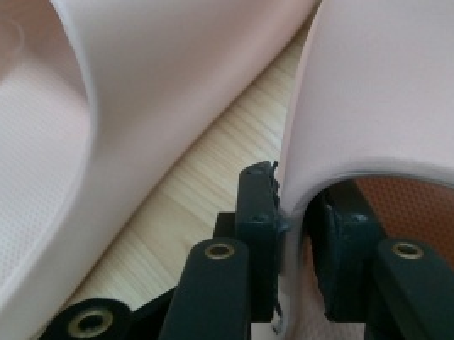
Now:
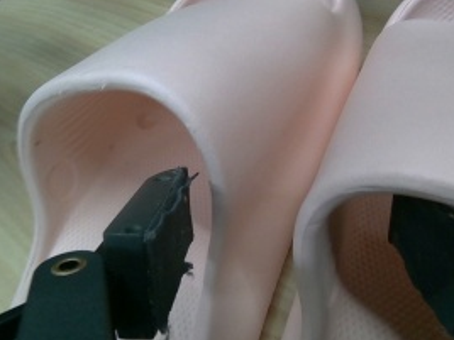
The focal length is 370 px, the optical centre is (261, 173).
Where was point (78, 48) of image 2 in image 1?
out of view
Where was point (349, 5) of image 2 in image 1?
out of view
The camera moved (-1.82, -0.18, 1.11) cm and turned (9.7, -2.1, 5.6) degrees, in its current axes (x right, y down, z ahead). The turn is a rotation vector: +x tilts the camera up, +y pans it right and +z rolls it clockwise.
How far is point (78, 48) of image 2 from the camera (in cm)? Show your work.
Same point in image 1: out of view, so can't triangulate
Estimated depth ≈ 24.7 cm
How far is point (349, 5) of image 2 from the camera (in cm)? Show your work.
Same point in image 1: out of view, so can't triangulate
Estimated depth ≈ 16.1 cm
